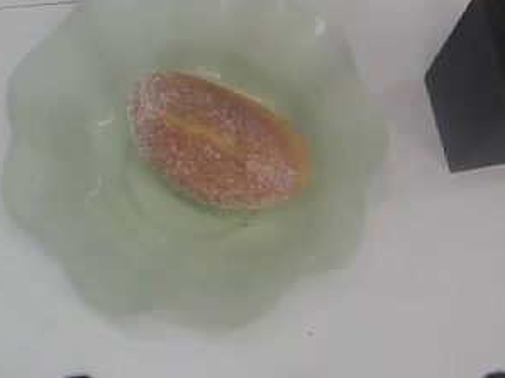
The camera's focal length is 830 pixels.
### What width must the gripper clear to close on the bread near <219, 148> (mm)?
64

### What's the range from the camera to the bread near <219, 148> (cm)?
46.6

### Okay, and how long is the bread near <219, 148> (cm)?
11.3

